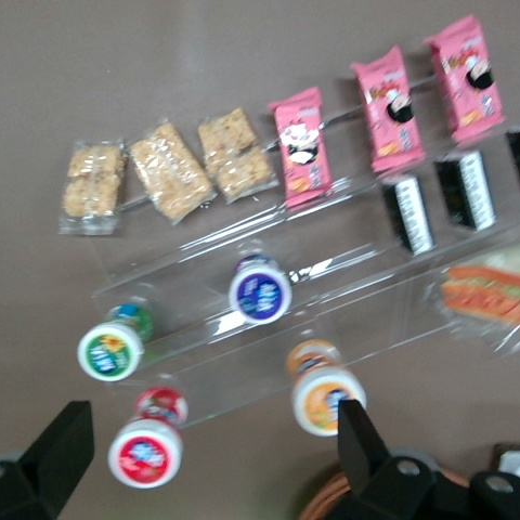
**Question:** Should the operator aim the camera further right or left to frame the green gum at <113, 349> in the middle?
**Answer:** left

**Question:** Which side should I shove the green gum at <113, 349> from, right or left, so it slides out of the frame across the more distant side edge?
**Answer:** left

